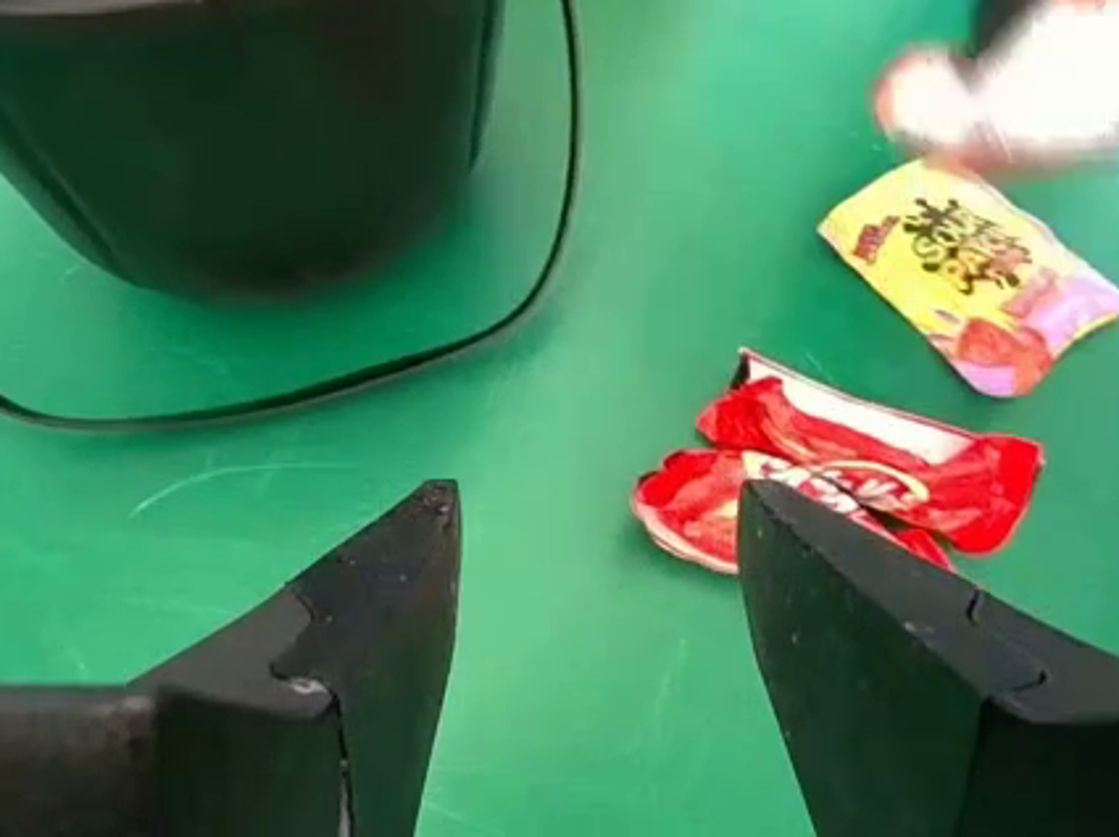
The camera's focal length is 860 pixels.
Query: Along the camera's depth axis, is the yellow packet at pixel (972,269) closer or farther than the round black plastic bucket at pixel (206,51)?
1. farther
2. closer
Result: 1
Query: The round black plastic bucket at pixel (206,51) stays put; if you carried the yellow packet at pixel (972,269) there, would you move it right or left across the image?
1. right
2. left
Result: 2
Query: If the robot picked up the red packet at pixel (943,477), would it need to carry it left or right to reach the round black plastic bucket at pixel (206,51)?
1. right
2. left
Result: 2
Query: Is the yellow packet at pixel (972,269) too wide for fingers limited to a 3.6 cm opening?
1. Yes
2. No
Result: 1
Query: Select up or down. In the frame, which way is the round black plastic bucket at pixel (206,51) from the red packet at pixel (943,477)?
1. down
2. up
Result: 2
